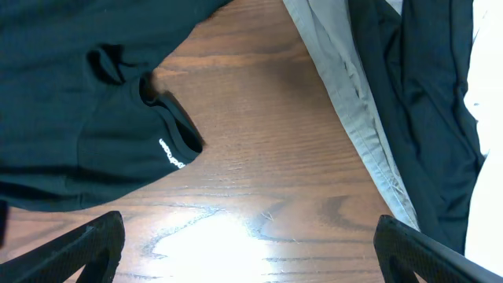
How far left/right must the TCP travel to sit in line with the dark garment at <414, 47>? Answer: It comes to 0.199 meters right.
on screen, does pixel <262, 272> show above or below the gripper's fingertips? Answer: In the frame, pixel <262, 272> is below the gripper's fingertips.
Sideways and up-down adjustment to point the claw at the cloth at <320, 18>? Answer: 0.089 meters right and 0.078 meters up.
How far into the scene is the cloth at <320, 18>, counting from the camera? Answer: The cloth at <320, 18> sits about 0.325 meters away.
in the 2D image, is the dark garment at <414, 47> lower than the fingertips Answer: No.
